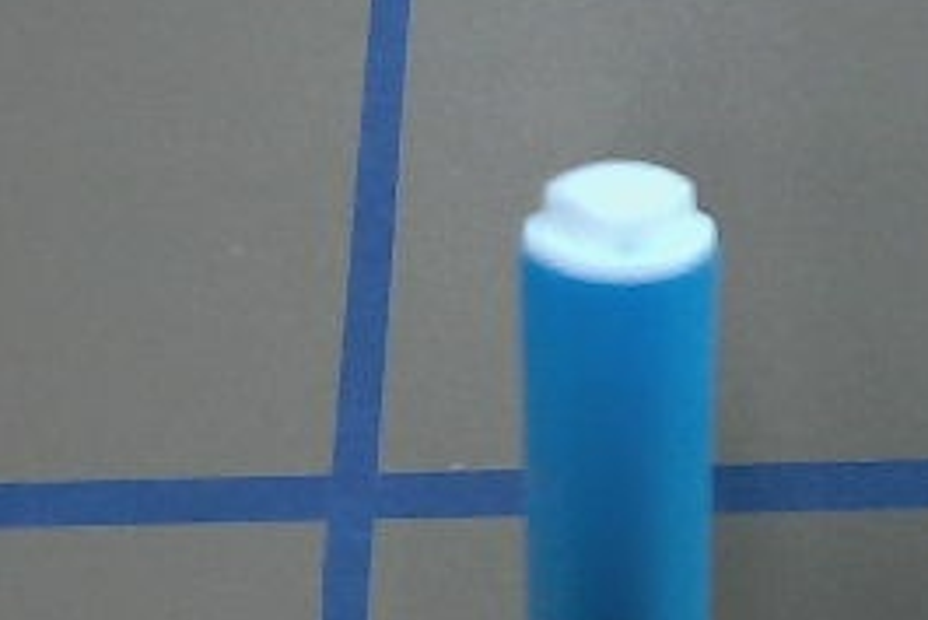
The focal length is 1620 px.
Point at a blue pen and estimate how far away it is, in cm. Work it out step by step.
Position in the image: (618, 246)
Opposite edges: (530, 588), (709, 588)
Size in the image = 709 - 530 = 179 px
Real size ~ 1.6 cm
Distance from the camera = focal length * real size / size in the image = 1620 * 1.6 / 179 = 14.5 cm
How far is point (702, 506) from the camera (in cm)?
14.4
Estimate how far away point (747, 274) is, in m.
0.349
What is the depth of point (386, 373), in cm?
35.0
